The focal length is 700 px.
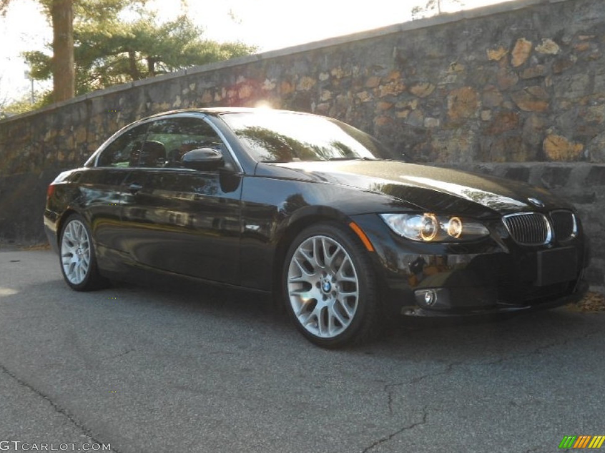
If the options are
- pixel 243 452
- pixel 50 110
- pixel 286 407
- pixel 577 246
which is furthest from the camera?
pixel 50 110

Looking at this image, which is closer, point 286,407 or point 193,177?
point 286,407

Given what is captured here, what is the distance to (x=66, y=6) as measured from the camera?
16920 millimetres

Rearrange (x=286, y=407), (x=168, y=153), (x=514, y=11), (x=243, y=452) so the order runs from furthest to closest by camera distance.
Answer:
(x=514, y=11) > (x=168, y=153) > (x=286, y=407) > (x=243, y=452)

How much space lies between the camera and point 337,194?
4.07 metres

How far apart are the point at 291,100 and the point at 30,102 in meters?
55.2

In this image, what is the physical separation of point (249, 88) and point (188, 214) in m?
5.26

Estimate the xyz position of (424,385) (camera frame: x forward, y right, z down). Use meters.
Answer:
(3.46, 0.60, 0.79)

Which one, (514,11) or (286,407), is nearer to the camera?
(286,407)

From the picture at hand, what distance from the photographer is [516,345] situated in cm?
413

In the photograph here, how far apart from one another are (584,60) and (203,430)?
16.6 ft

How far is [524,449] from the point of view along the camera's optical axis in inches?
104

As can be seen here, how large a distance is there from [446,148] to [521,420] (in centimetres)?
470

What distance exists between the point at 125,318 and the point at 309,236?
1.76 m

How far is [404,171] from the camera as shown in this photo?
4530mm

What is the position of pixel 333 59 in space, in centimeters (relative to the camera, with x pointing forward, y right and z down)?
(855, 37, -204)

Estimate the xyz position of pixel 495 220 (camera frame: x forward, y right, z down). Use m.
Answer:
(3.87, 1.07, -0.03)

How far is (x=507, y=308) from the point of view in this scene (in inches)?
150

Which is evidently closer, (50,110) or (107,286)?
(107,286)

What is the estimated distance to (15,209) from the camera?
14.4 metres

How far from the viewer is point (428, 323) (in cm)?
376

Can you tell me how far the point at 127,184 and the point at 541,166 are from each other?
3.65 meters

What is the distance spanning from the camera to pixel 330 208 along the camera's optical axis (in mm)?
4035
